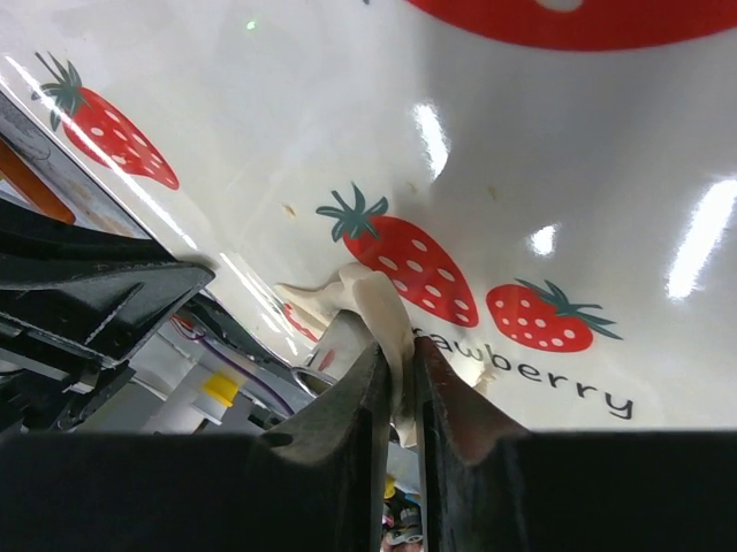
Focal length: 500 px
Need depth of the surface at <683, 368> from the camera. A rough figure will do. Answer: ~0.12 meters.
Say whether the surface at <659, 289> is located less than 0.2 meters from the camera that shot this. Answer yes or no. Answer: Yes.
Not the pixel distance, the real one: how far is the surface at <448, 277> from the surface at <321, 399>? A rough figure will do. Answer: ~0.07 meters.
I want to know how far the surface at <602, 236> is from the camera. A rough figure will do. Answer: ~0.10 meters.
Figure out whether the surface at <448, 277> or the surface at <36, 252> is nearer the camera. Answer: The surface at <448, 277>.
